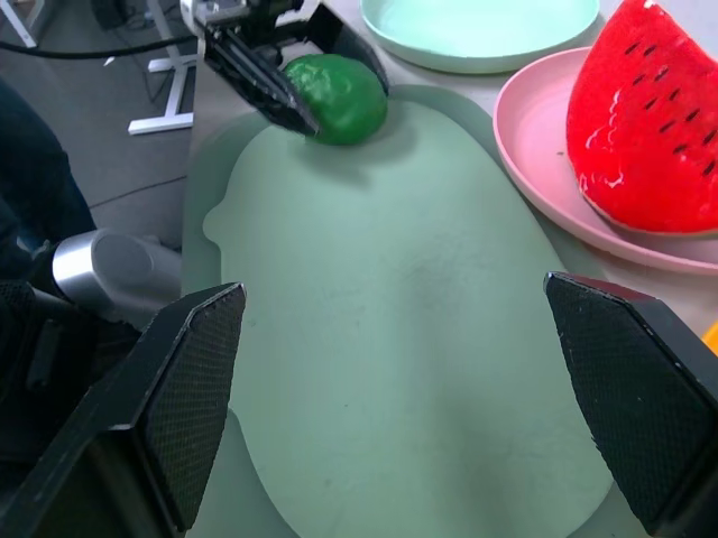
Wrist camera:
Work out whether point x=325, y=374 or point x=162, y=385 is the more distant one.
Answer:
Point x=325, y=374
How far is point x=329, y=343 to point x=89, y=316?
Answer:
27.8 centimeters
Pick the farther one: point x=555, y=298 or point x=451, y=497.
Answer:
Point x=451, y=497
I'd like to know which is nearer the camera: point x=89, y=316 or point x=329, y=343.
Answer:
Point x=329, y=343
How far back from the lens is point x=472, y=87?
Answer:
32.0 centimeters
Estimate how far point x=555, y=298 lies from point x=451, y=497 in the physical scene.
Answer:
10.2 centimeters
